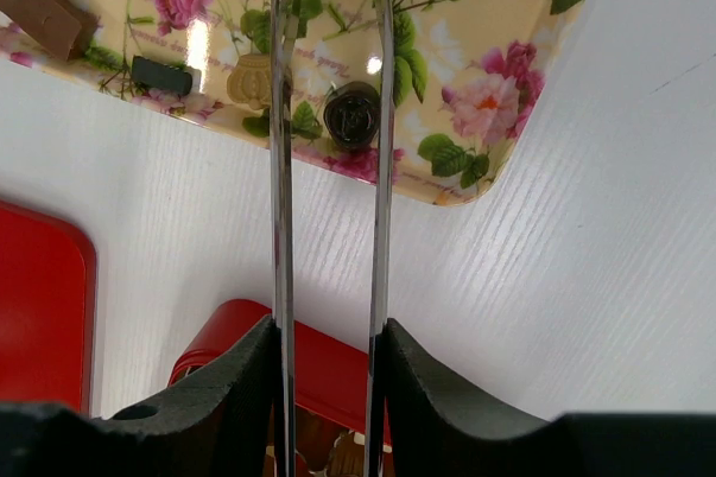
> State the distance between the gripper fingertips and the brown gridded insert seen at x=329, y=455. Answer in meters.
about 0.13 meters
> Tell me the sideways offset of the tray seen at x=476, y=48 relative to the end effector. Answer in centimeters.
right by 6 centimeters
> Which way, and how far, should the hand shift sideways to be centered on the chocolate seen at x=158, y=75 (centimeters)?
left by 8 centimeters
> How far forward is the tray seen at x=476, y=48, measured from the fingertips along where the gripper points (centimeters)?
about 12 centimeters
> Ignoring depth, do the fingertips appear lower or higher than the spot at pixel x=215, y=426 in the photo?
higher
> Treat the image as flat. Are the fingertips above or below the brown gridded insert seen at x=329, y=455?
above
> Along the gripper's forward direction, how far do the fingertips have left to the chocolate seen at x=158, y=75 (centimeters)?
about 12 centimeters
